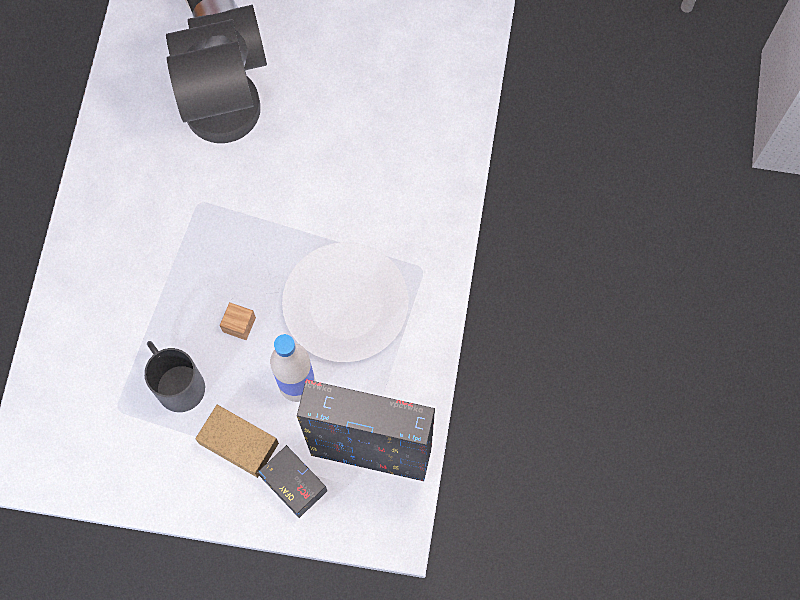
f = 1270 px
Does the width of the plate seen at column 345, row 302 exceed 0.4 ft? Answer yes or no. Yes.
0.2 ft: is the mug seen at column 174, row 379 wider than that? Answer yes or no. Yes.
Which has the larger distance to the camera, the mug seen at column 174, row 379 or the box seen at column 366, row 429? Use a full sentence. Between the mug seen at column 174, row 379 and the box seen at column 366, row 429, the one lying at greater depth is the mug.
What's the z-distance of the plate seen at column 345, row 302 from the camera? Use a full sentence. In this image, the depth of the plate seen at column 345, row 302 is roughly 6.9 ft.
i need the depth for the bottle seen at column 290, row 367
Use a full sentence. The camera is separated from the bottle seen at column 290, row 367 by 6.2 ft.
